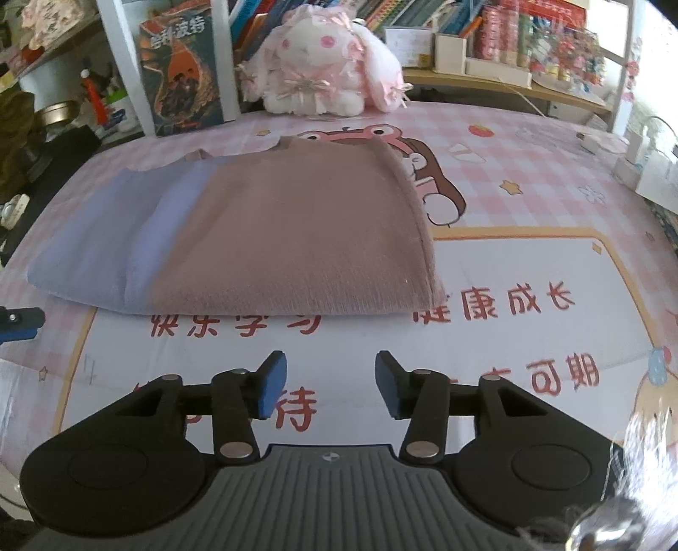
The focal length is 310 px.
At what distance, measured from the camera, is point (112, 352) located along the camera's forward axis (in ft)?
0.66

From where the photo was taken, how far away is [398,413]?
8.6 centimetres

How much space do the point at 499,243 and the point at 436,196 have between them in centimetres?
7.7

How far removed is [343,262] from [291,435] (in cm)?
11.4

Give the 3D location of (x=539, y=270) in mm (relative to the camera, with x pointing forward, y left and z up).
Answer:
(212, -170, 9)

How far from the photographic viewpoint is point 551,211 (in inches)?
9.95

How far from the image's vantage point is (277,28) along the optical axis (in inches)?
12.97

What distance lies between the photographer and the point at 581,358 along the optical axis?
16.3cm

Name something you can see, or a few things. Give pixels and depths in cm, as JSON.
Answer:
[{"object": "upright book", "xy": [182, 76], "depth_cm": 38.9}, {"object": "pink-and-white plush rabbit", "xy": [321, 68], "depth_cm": 35.3}]

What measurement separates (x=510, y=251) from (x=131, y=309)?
1.021 feet

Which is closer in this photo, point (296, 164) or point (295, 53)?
point (296, 164)

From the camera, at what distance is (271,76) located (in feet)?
1.29

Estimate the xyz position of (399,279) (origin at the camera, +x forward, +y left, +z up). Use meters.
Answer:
(0.197, -0.046, 0.002)

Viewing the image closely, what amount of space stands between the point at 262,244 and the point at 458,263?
0.15 meters

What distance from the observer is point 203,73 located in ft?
1.25

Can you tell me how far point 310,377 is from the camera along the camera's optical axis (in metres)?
0.18

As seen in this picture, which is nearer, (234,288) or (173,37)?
(234,288)

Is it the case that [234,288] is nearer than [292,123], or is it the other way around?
[234,288]
